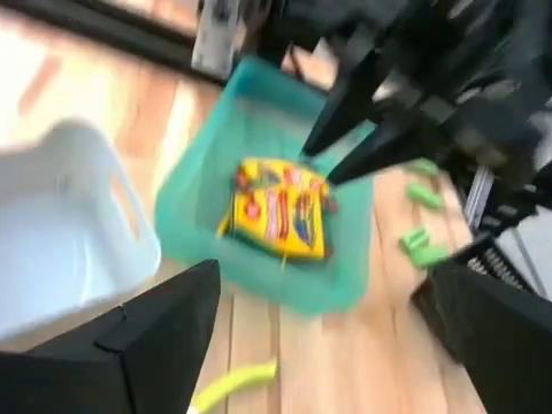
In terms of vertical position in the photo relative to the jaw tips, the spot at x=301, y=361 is further down.
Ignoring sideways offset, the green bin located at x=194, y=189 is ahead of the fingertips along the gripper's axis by 10.1 inches.
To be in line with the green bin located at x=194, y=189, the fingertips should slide 4.3 inches to the left.
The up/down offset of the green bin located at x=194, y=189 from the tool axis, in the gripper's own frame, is 2.0 inches down.
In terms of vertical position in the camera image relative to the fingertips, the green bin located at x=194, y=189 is further up.
